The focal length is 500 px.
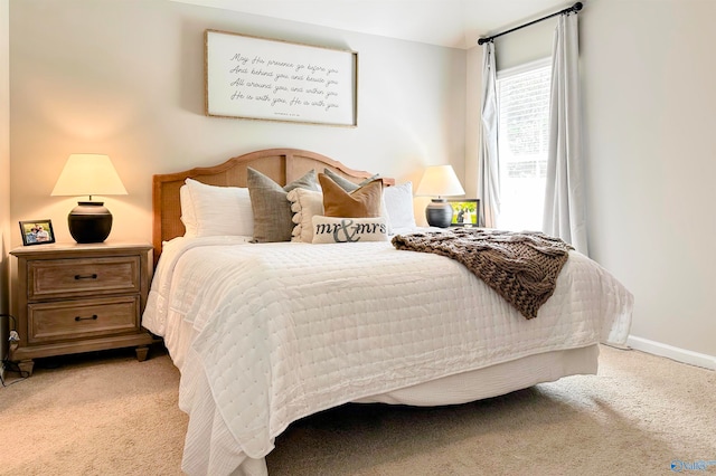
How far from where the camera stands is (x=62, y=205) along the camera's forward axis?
3.16 m

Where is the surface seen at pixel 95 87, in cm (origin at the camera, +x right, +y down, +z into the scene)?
(-168, -96, 322)

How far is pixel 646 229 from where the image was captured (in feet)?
10.4

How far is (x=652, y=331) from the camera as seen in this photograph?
3162 mm

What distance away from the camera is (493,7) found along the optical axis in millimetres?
4098

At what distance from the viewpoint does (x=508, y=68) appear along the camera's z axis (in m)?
4.23

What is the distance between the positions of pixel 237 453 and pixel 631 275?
2.81 meters

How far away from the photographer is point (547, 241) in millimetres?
2443

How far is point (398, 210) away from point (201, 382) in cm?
236

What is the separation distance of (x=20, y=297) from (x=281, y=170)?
184cm

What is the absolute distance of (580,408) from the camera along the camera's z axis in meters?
2.27

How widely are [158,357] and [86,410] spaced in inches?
31.8

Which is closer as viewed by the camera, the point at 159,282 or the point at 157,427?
the point at 157,427

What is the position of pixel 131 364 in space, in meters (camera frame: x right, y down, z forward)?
(-1.30, 0.73, 2.89)

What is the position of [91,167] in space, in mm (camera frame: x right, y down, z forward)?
(-1563, -416, 2949)

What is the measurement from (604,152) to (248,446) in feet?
9.90

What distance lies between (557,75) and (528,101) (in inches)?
17.7

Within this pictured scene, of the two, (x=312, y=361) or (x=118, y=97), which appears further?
(x=118, y=97)

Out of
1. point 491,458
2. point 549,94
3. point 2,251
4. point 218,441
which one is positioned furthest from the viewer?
point 549,94

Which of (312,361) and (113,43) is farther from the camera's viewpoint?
(113,43)

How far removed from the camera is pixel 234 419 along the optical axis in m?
1.49

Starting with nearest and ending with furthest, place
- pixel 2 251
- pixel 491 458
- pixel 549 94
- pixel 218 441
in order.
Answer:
pixel 218 441
pixel 491 458
pixel 2 251
pixel 549 94

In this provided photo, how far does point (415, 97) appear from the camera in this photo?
4.43 m
